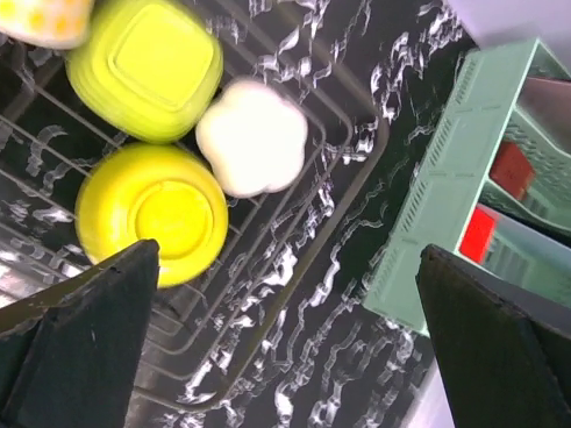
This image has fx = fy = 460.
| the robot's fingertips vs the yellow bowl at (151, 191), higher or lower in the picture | Lower. |
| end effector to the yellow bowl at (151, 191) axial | 12.2 centimeters. |
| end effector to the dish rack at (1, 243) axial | 10.7 centimeters. |
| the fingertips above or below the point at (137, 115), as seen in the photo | Below. |
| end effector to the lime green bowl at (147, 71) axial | 18.0 centimeters. |
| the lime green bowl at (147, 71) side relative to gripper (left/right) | Left. |
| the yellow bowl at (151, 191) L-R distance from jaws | Left 9.2 centimeters. |
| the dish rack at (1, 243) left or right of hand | Left. |
